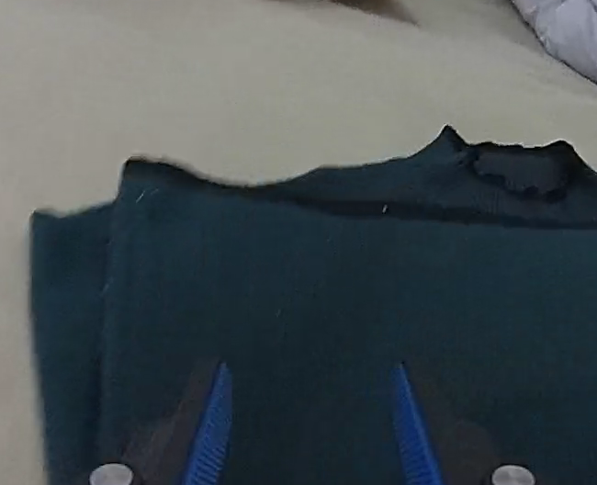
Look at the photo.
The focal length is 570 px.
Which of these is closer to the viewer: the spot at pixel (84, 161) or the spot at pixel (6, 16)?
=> The spot at pixel (84, 161)
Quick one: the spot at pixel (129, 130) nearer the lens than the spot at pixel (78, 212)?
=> No
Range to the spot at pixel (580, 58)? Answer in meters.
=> 0.523 meters
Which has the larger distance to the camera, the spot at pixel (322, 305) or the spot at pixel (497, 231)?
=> The spot at pixel (497, 231)
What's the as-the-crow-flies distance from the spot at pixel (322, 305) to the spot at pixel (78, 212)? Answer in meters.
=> 0.113 meters
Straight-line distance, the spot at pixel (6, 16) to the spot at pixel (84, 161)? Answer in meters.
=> 0.201 meters
